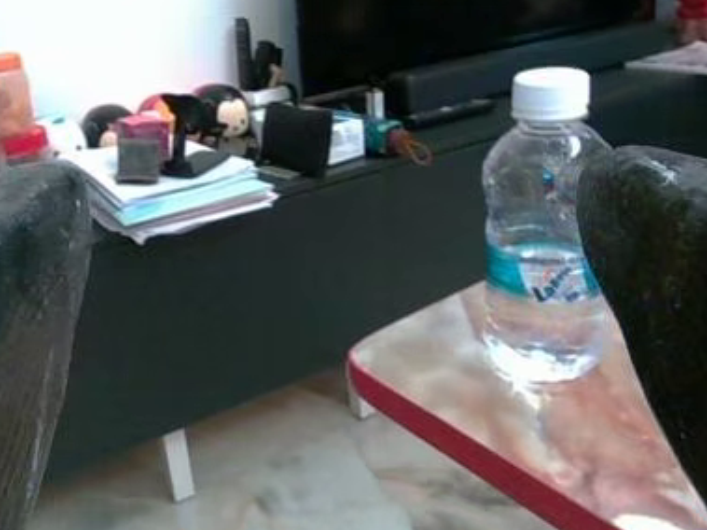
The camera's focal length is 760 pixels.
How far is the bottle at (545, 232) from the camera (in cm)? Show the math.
Actual size ≈ 13.2 cm
Opposite edges: (545, 68), (545, 381)
Apparent size = 381 − 68 = 313 px
Distance from the camera = focal length × actual size ÷ apparent size = 760 × 13.2 ÷ 313 = 32.1 cm
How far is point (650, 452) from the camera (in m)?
0.275
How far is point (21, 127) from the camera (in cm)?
108.6
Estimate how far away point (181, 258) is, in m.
1.033
